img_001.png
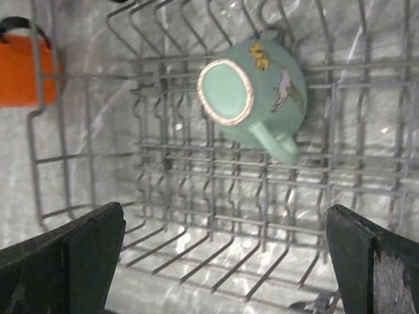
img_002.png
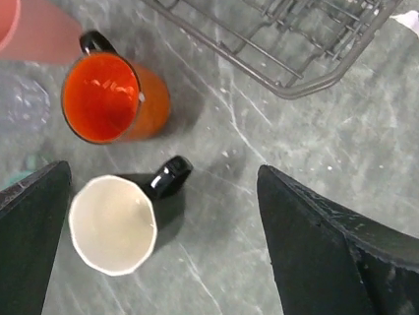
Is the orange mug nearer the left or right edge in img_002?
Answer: Left
